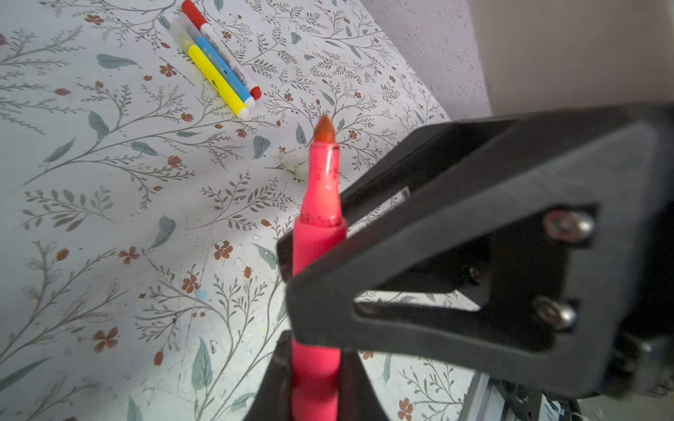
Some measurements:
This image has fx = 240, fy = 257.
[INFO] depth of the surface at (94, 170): 7.7 in
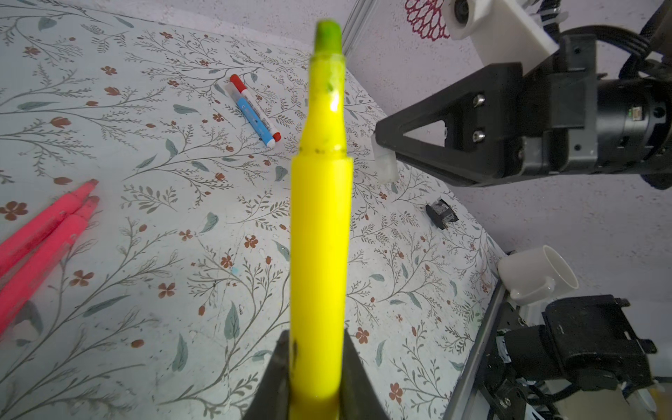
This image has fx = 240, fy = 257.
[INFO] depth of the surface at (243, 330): 9.0 in
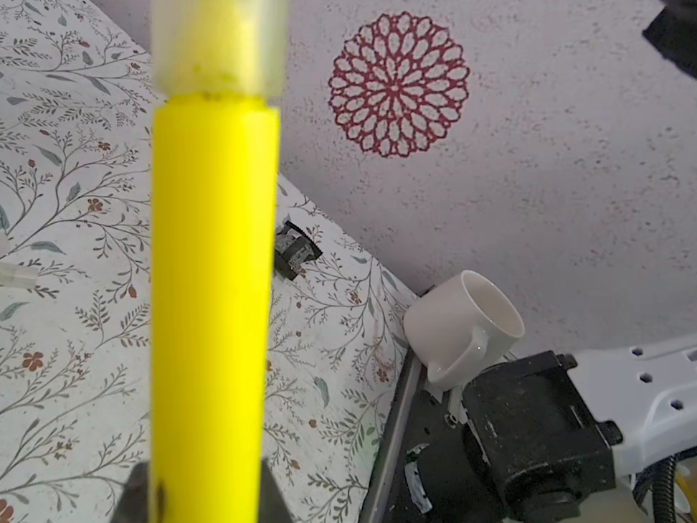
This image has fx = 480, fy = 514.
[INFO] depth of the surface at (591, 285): 26.8 in
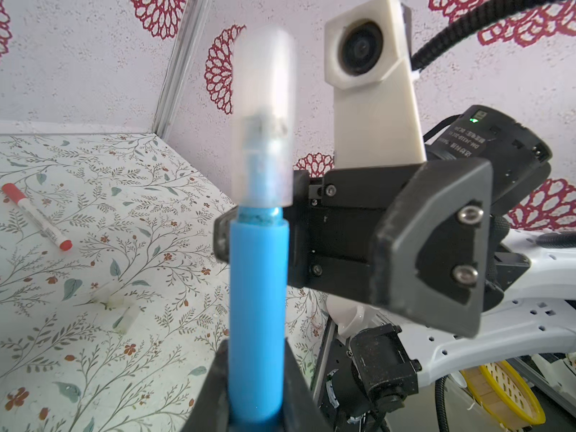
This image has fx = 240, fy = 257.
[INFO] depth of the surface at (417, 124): 5.3 in
